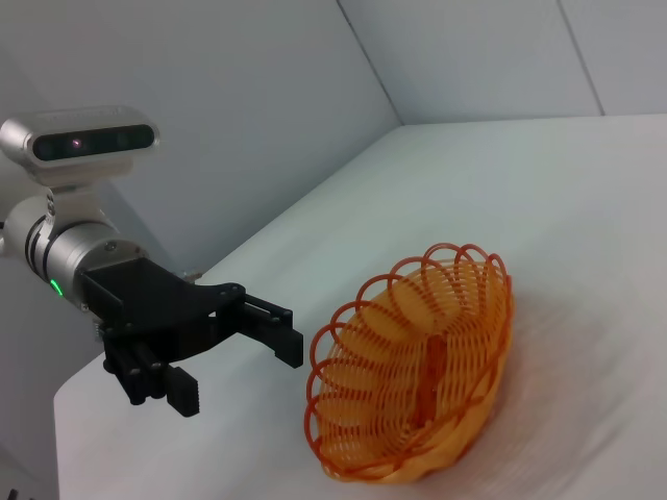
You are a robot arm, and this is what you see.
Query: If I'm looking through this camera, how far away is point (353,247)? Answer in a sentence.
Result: I'd say 0.673 meters.
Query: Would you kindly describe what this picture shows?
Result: The picture shows a silver and black robotic gripper with a camera mounted on it beside an orange woven basket on a white surface, with pale panels behind.
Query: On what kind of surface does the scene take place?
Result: The scene takes place on a plain white tabletop.
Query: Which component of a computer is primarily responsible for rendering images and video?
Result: The graphics processing unit (GPU)
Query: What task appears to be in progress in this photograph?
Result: A robotic arm appears to be positioned to reach towards a container or what it holds.
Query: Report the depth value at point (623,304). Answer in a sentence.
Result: The depth is 0.376 meters.
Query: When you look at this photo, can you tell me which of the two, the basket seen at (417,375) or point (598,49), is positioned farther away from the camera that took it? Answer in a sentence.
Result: Point (598,49) is farther.
